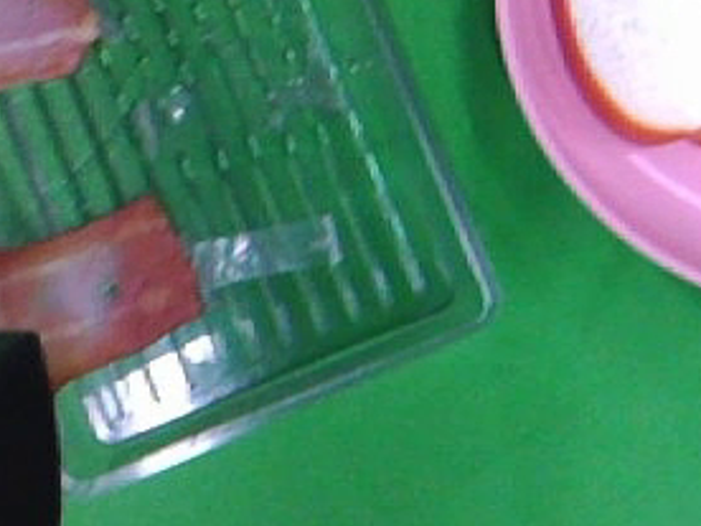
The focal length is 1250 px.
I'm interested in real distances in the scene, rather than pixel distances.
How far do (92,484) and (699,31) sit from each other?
0.766ft

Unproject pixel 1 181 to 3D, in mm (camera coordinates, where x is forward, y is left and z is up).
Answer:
(405, 108, 26)

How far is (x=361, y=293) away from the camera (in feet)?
1.335

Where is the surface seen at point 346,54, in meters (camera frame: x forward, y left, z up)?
(0.406, 0.002, 0.068)

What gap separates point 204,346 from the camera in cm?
40.6

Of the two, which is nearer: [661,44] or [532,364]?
[661,44]

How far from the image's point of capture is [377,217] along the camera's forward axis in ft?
1.334

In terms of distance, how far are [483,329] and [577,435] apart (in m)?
0.045

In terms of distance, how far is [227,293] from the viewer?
405mm

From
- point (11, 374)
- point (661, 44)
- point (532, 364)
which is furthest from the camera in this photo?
point (532, 364)

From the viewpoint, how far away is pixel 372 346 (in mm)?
407

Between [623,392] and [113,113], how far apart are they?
0.613 ft

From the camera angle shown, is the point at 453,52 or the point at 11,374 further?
the point at 453,52

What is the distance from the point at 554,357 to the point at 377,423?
61 millimetres

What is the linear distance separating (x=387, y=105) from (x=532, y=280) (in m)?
0.074

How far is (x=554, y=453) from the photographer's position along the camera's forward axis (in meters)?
0.410

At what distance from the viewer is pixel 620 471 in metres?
0.411

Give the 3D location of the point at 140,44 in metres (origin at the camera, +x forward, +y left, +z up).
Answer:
(0.405, 0.067, 0.070)

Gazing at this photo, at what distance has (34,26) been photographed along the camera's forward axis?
401 millimetres

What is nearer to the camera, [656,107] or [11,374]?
[11,374]

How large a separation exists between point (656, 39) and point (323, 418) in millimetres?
159

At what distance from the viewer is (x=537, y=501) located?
410mm

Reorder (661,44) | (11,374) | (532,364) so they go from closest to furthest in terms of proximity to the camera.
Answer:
(11,374), (661,44), (532,364)
